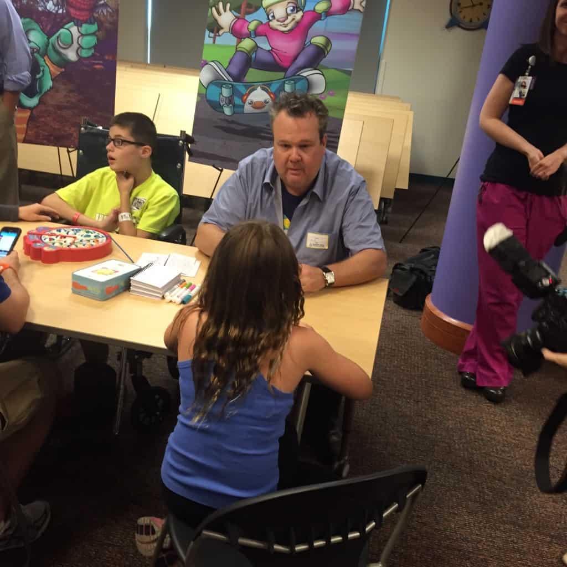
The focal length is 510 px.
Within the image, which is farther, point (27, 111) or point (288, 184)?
point (27, 111)

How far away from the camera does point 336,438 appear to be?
77.5 inches

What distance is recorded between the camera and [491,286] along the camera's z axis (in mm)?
2256

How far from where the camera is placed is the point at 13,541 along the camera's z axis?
140 centimetres

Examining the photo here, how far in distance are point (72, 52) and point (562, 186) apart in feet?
9.91

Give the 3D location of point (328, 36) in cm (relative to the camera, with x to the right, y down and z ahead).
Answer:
(24, -133, 271)

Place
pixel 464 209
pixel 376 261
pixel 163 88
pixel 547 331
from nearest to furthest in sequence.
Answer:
pixel 547 331 < pixel 376 261 < pixel 464 209 < pixel 163 88

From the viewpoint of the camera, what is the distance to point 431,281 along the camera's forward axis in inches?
132

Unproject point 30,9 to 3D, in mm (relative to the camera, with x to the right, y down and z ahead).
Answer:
(-1650, -1787, 3295)

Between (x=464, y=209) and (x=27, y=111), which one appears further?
(x=27, y=111)

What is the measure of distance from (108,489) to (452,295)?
189cm

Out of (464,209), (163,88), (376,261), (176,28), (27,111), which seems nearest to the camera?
(376,261)

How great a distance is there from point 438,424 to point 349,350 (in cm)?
112

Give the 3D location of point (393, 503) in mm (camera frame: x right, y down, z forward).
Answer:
(184, 366, 843)

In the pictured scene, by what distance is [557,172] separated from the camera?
6.72 ft

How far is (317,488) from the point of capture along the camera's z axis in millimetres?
717

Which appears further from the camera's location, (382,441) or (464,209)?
(464,209)

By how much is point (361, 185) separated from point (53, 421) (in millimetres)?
1290

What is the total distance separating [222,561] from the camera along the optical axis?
885 mm

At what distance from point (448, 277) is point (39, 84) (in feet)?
9.44

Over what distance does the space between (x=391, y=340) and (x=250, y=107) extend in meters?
1.59

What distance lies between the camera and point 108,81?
3.32 meters

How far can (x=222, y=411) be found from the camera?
96 cm
